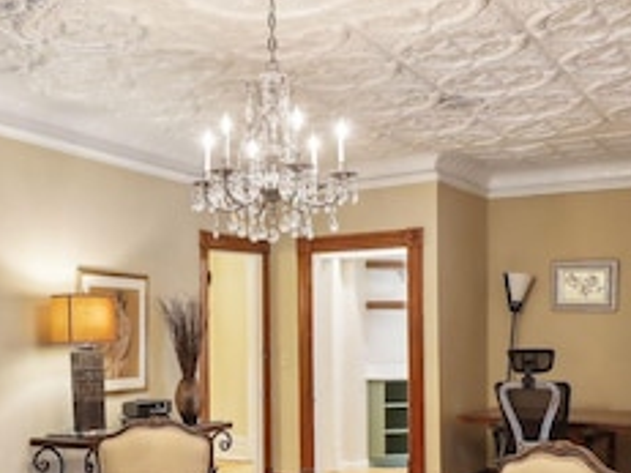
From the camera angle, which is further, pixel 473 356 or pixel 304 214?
pixel 473 356

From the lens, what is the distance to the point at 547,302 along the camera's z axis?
777 cm

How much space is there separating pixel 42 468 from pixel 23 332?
844 mm

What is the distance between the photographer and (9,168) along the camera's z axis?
504cm

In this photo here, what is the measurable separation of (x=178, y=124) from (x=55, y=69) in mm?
1234

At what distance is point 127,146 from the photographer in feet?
19.3

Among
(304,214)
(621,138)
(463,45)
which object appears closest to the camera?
(304,214)

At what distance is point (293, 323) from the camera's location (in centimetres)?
765

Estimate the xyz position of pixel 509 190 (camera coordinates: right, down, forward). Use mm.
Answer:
(1608, -357, 7946)

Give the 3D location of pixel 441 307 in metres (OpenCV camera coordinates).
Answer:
(0.95, 0.58, 7.08)

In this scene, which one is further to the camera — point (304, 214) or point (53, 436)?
point (53, 436)

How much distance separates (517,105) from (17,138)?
2972 millimetres

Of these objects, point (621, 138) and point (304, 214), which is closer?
point (304, 214)

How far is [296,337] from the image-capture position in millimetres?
7616

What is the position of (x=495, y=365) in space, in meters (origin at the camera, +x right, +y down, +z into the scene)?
(1.54, 1.14, 7.89)

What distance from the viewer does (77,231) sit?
552 centimetres

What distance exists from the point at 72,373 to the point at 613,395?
447cm

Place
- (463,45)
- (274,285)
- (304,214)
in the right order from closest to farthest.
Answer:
(304,214) < (463,45) < (274,285)

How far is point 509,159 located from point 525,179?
55 cm

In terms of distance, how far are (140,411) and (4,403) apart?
100 centimetres

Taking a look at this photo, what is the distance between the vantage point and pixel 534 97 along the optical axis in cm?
544

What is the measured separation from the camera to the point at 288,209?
3.76 meters

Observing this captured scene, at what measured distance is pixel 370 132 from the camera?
6185mm
